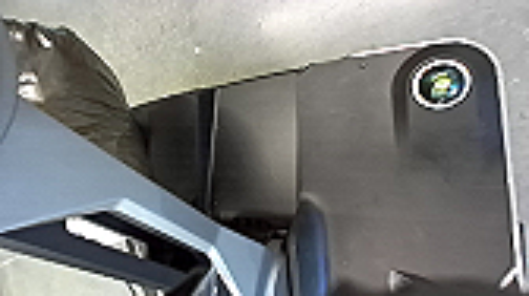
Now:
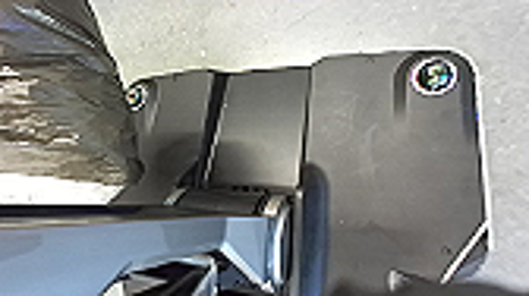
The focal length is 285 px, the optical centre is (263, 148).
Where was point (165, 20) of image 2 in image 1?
[154, 18]
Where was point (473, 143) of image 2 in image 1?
[497, 168]
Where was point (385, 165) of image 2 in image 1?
[389, 197]
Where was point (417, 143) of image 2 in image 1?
[425, 169]
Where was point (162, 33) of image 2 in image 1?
[155, 32]
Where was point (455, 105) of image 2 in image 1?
[470, 120]
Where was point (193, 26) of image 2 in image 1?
[183, 21]
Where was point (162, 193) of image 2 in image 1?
hidden
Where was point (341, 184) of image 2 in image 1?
[340, 221]
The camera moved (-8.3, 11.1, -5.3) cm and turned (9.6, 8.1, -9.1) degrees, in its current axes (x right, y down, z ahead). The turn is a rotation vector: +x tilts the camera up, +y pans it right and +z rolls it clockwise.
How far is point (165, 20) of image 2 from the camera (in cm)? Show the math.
Same point in image 1: (154, 18)
Lens distortion: small
Without the rotation = (154, 18) rotated by (-9.6, -8.1, 9.1) degrees = (133, 48)
Shift in x = 133 − 165 = -32 px
Pixels from centre = 133 − 263 = -130 px
Depth = (focal length × move right − pixels from centre × move ahead) / shift = (285 × (-8.3) − (-130) × (-5.3)) / (-32) = (-2365.5 − 689) / (-32) = -3054.5 / (-32) = 95.5 cm
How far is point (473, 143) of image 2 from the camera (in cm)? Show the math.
Same point in image 1: (497, 168)
Lens distortion: small
Without the rotation = (497, 168) rotated by (-9.6, -8.1, 9.1) degrees = (434, 244)
Shift in y = 244 − 143 = 101 px
Pixels from centre = 244 − 148 = 96 px
Depth = (focal length × move down − pixels from centre × move ahead) / shift = (285 × 11.1 − 96 × (-5.3)) / 101 = (3163.5 − (-508.8)) / 101 = 3672.3 / 101 = 36.4 cm
